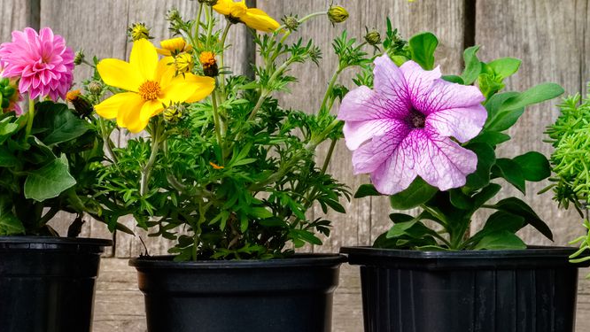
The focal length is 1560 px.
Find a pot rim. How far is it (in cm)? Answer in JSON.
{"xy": [463, 254], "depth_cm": 82.8}
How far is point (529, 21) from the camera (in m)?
1.017
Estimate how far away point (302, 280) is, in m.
0.866
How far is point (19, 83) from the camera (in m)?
0.880
